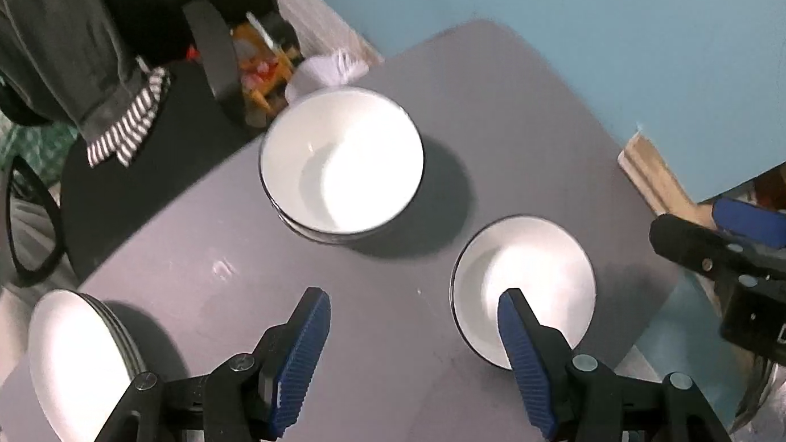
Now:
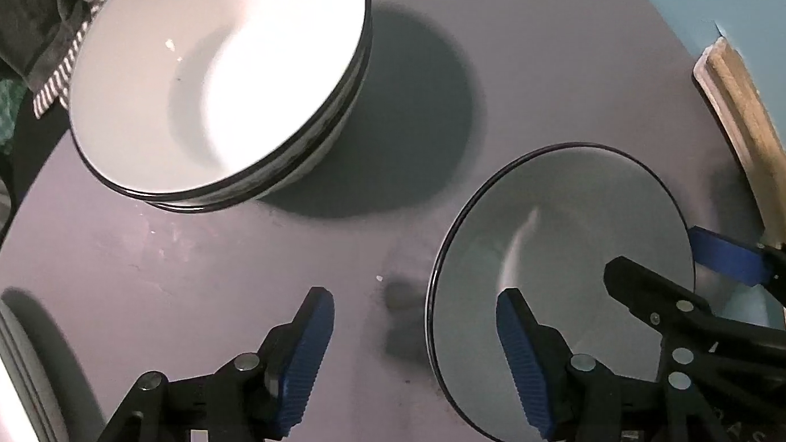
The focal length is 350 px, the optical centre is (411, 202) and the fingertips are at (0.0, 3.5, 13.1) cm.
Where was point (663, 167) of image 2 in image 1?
[592, 230]
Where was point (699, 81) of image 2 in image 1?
[622, 165]
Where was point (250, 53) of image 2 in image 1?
[349, 162]
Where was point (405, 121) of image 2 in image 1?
[431, 204]
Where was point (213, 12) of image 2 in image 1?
[326, 134]
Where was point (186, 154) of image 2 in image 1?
[312, 217]
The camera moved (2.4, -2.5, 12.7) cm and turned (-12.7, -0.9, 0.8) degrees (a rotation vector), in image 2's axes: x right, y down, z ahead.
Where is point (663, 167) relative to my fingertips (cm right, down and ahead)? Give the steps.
In image 1: (592, 230)
Lens distortion: too large to triangulate
Depth by eye: about 17.1 cm
Right of the camera: about 15.3 cm
Down from the camera: about -2.1 cm
Offset = (right, down, depth) - fingertips = (15.3, -2.1, 17.1) - (0.0, 3.5, 13.1) = (15.3, -5.6, 4.0) cm
If I closed now, would that point be between the fingertips? no
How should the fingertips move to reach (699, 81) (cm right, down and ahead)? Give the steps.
In image 1: (622, 165)
Lens distortion: too large to triangulate
Depth by eye: about 16.6 cm
Right of the camera: about 19.6 cm
Down from the camera: about -8.2 cm
Offset = (right, down, depth) - fingertips = (19.6, -8.2, 16.6) - (0.0, 3.5, 13.1) = (19.6, -11.7, 3.5) cm
If I closed now, would that point be between the fingertips? no
